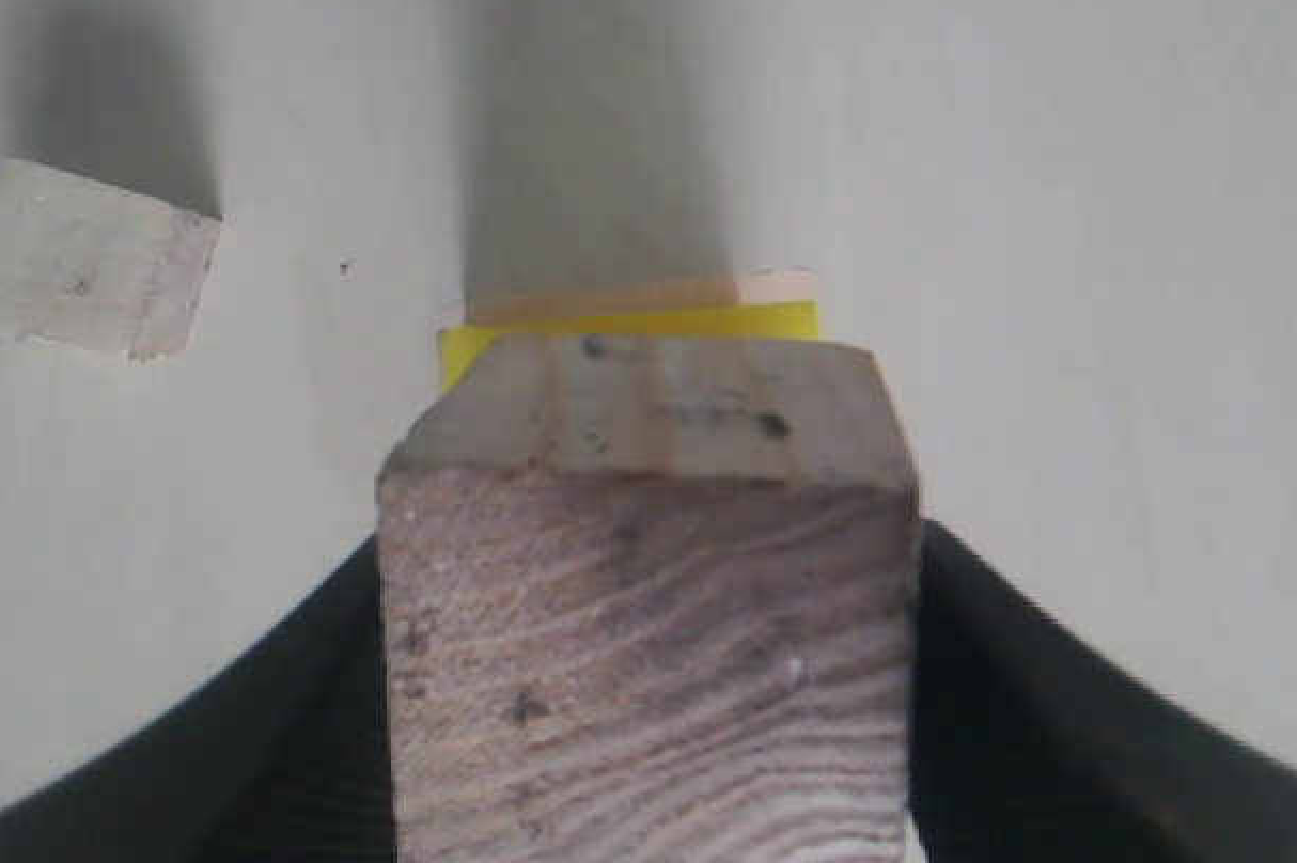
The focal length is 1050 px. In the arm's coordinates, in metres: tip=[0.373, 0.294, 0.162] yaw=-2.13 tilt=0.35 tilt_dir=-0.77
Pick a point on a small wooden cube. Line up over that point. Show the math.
Small wooden cube: at (84, 263)
Where the gripper would land: (588, 411)
Gap right in the image ≈ -0.122 m
Gap up in the image ≈ 0.038 m
Image right, in the arm's axes = (cos(yaw), sin(yaw)) = (cos(-2.13), sin(-2.13)) = (-0.531, -0.848)
Image up, in the arm's axes = (-sin(yaw), cos(yaw)) = (0.848, -0.531)
Move = gap right × image right + gap up × image up = -0.122 × (-0.531, -0.848) + 0.038 × (0.848, -0.531) = (0.097, 0.083) m
New position = tip + move = (0.373, 0.294) + (0.097, 0.083) = (0.470, 0.377) m
Length of the move = √(0.097² + 0.083²) = 0.128 m
Already lined up (within 0.02 m)? 0.128 ≥ 0.02, so no
